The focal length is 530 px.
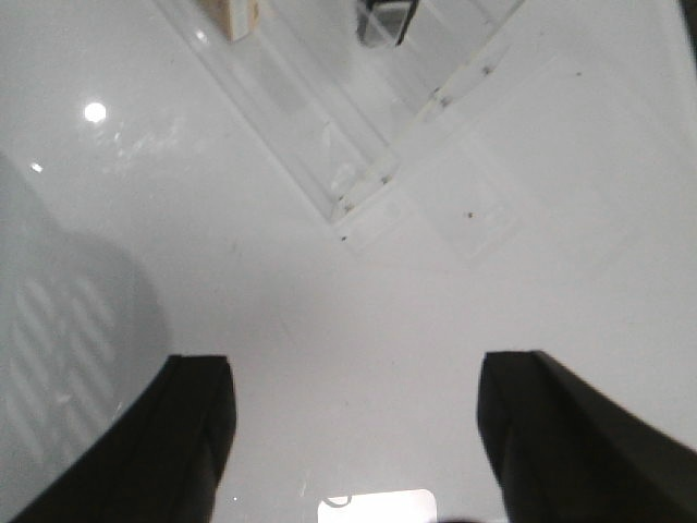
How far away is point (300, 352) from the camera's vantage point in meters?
0.33

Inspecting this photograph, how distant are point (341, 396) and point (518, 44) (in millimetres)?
291

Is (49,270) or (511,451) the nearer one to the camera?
(511,451)

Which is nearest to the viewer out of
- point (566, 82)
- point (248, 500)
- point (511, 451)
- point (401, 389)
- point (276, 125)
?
point (511, 451)

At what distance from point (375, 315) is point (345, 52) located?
0.19 metres

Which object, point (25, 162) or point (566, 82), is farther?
point (566, 82)

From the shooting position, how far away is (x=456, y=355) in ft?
1.13

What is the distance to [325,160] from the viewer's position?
1.200 ft

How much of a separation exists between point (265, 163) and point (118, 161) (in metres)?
0.09

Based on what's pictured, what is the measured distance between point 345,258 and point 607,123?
0.735 ft

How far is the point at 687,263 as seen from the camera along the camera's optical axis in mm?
380

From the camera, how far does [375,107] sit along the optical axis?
14.99 inches

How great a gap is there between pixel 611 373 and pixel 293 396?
207 millimetres

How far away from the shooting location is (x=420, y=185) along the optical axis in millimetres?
370

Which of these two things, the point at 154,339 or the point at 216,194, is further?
the point at 216,194

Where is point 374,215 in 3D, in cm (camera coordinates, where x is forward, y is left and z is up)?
(36.0, -2.0, 2.3)

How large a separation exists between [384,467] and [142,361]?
15.8 cm

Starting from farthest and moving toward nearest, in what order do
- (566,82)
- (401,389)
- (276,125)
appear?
(566,82), (276,125), (401,389)

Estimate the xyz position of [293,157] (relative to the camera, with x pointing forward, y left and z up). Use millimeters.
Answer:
(364, 35, 62)

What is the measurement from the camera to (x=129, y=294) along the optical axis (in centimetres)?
32.8

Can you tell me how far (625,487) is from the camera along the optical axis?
0.07 m

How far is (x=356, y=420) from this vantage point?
0.33m

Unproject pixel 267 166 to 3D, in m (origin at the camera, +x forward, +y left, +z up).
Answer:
(0.360, 0.052, 0.055)
